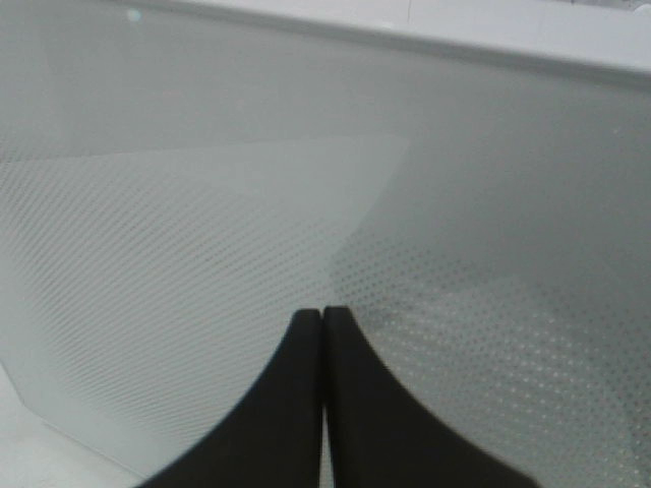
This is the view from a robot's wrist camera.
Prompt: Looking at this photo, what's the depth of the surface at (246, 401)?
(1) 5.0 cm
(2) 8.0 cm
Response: (2) 8.0 cm

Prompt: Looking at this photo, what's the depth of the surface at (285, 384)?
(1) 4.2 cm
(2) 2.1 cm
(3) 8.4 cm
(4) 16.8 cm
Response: (3) 8.4 cm

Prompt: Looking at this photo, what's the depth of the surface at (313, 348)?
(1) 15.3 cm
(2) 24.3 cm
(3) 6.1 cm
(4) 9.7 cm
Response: (4) 9.7 cm

